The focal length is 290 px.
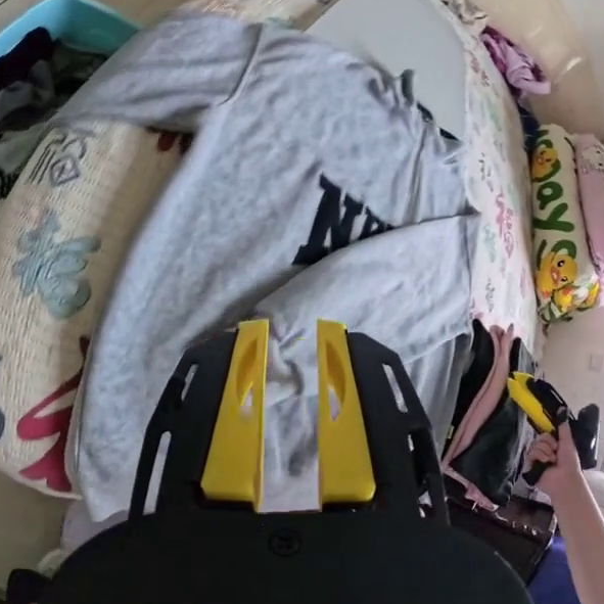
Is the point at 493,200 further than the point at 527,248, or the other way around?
the point at 527,248

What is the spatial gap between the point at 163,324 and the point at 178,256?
67 mm

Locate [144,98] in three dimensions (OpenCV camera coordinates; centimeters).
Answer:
(-16.9, -22.6, 23.9)

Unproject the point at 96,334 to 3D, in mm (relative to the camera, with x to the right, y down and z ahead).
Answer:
(-176, 26, 207)

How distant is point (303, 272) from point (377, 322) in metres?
0.14

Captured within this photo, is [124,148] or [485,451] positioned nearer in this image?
[124,148]

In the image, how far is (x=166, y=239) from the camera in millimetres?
248

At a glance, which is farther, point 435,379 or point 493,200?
point 493,200

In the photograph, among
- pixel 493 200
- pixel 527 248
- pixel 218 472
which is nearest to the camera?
pixel 218 472

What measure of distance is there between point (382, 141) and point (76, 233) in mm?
450

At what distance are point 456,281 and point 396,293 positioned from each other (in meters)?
0.22

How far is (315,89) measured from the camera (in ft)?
1.14

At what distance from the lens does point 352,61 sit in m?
0.39

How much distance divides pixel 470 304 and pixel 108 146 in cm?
75.6

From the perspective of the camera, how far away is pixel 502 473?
513 mm

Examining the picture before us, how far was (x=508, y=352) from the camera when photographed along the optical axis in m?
0.59

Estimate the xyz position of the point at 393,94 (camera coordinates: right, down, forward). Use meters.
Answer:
(0.164, -0.365, 0.416)

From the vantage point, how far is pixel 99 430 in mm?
206

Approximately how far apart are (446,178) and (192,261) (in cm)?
55.5

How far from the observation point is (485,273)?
0.70 m

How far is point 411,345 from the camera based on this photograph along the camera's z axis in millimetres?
443

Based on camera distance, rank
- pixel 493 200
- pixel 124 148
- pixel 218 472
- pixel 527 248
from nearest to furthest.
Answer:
pixel 218 472
pixel 124 148
pixel 493 200
pixel 527 248

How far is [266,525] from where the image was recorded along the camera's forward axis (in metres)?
0.05
